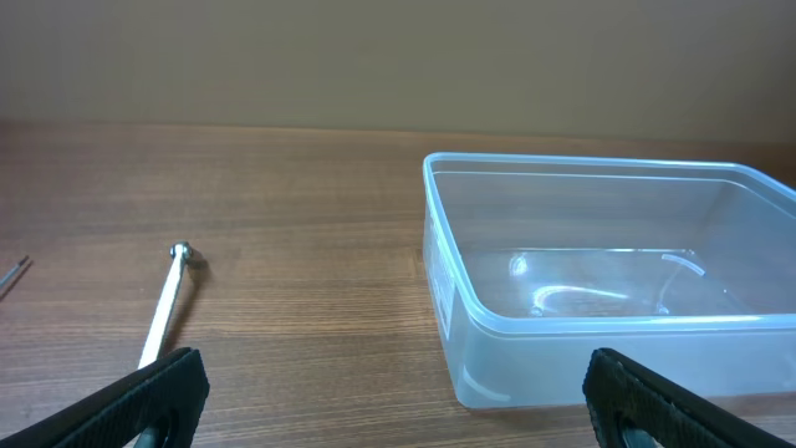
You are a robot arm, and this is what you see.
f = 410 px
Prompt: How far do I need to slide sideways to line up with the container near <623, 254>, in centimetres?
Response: Estimate: 22.6 cm to the right.

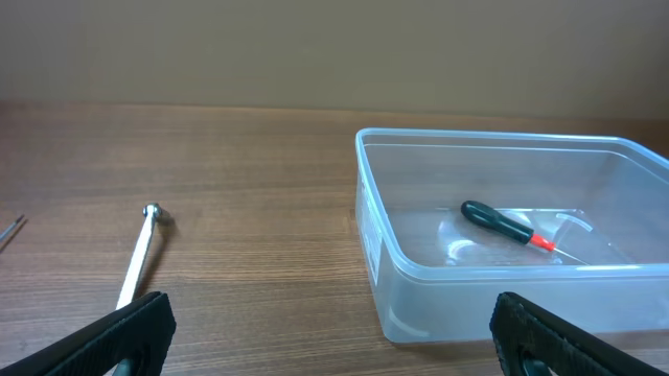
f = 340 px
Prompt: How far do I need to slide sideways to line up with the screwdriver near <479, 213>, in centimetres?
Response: Estimate: 15.8 cm to the right.

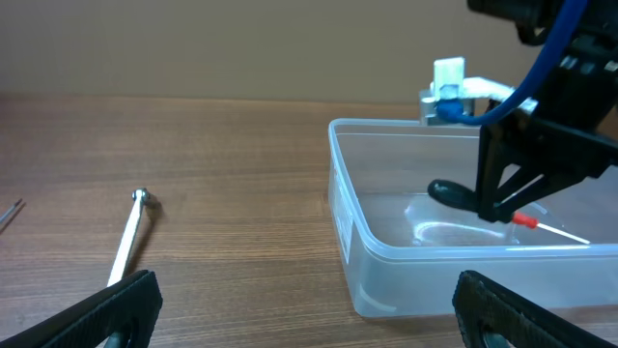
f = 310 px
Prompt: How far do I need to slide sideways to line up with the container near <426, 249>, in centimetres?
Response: Estimate: 7.5 cm to the right.

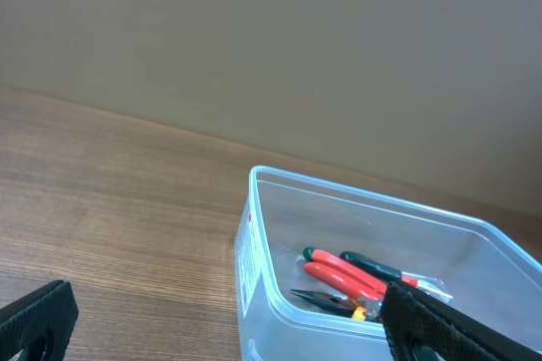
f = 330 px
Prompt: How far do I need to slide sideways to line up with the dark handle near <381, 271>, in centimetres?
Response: Estimate: 16.9 cm to the right.

